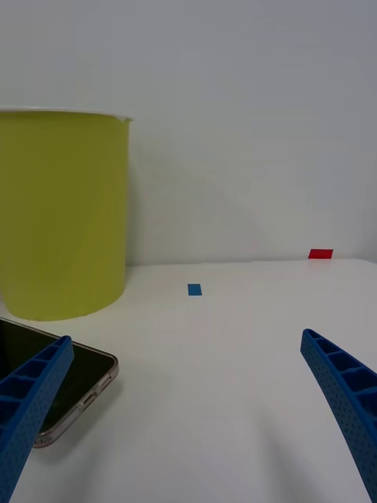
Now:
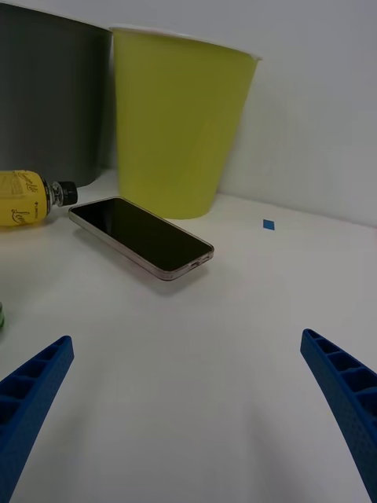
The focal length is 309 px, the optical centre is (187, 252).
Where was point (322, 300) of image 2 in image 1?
[273, 381]
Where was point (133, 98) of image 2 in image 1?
out of view
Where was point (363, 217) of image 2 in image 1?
[290, 252]
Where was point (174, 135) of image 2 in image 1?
[48, 221]
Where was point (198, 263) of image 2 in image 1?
[96, 394]
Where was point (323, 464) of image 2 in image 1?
out of view
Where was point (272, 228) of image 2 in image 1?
[199, 293]
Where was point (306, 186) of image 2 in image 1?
[225, 235]
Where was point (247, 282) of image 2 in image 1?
[175, 387]
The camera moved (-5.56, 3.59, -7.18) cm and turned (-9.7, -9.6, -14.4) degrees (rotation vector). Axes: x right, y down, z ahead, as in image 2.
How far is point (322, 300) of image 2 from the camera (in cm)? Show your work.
In image 1: (273, 381)
Lens distortion: small
Without the rotation = (273, 381) rotated by (9.7, 9.6, 14.4) degrees = (295, 352)
Parallax in y = 352 − 300 = 52 px
Pixels from centre = 352 − 252 = 100 px
Depth = (focal length × move down − pixels from centre × move ahead) ÷ parallax = (309 × 3.59 − 100 × (-7.18)) ÷ 52 = (1109.31 − (-718)) ÷ 52 = 1827.31 ÷ 52 = 35.1 cm
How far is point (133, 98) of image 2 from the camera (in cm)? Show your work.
In image 1: out of view, so can't triangulate
Estimated depth ≈ 38.7 cm
